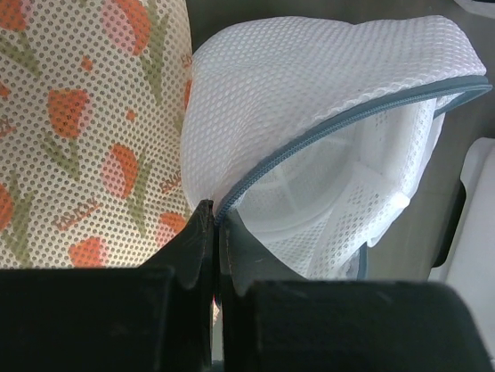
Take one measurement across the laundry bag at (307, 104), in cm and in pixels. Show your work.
Physical size ≈ 13.3 cm
Edges: (213, 37), (417, 182)
Size in pixels = sqrt((417 - 213)^2 + (182 - 37)^2) = 250 px
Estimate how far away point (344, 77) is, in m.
0.136
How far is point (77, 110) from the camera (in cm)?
16.1
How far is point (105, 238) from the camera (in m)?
0.180
